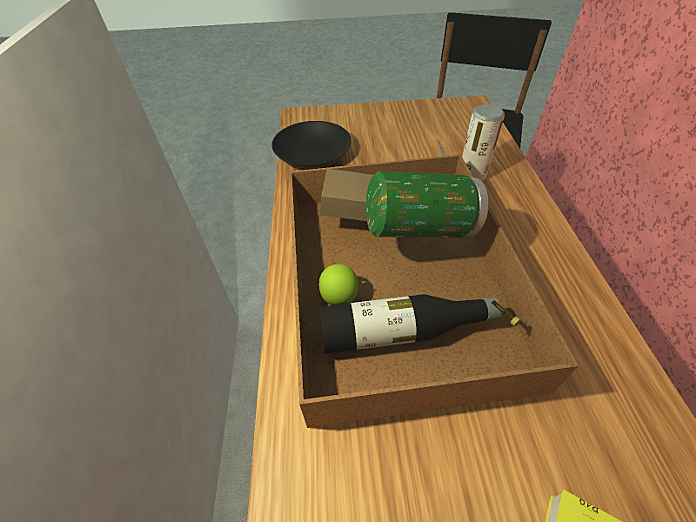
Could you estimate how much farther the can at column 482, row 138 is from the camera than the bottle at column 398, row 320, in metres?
0.192 m

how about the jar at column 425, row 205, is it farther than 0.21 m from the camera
Yep

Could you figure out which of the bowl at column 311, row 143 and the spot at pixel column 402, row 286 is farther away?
The bowl at column 311, row 143

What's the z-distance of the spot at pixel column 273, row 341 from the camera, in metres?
0.526 m

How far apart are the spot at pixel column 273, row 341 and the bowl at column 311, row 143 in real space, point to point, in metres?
0.478 m

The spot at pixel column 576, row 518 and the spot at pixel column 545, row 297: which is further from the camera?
The spot at pixel column 545, row 297

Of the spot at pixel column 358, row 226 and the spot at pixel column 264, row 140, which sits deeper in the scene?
The spot at pixel column 264, row 140

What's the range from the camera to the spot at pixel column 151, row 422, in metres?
0.868 m

